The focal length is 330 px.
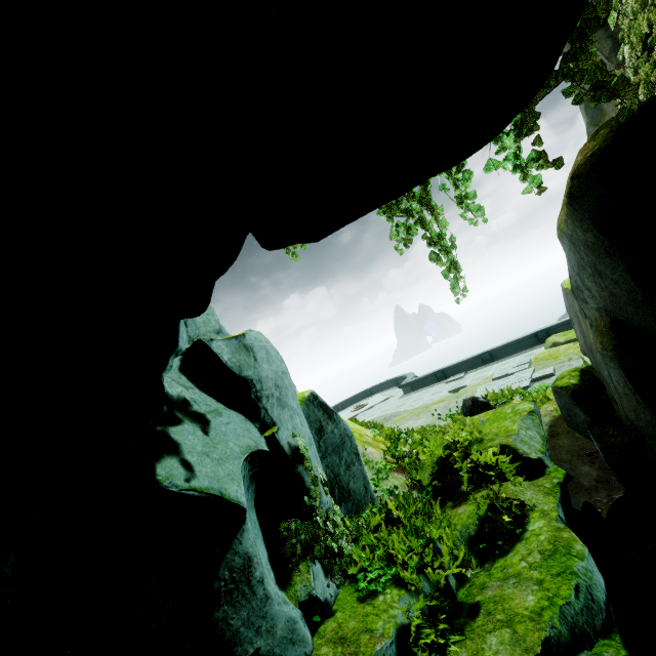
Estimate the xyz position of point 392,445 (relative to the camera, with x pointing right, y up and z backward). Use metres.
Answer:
(1.75, -3.20, -8.95)

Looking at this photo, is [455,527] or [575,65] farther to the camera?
[455,527]

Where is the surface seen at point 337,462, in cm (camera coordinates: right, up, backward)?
(20, -277, -675)

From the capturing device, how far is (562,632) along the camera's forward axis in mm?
3498

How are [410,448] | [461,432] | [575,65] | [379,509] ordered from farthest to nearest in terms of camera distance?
1. [410,448]
2. [461,432]
3. [379,509]
4. [575,65]

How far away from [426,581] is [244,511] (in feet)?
8.96

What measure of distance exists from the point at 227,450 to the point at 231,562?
124 centimetres

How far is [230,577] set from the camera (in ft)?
11.7

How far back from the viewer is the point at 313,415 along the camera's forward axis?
278 inches

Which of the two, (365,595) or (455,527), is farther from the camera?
(455,527)

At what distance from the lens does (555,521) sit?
15.9 feet

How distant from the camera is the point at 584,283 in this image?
195 inches

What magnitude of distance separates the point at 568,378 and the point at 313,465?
497 cm

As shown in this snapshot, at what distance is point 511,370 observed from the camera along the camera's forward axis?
15.2 meters

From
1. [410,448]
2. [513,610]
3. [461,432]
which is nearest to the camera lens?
[513,610]

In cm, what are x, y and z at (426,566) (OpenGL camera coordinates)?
(142, -342, -471)

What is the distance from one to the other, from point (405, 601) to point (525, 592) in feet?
4.73

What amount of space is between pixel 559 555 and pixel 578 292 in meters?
3.79

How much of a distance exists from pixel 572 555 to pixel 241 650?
4116mm

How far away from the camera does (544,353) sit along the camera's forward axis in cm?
1611

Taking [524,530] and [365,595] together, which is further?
[524,530]

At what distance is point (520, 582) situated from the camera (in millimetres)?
4125

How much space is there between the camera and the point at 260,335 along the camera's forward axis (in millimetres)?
6676
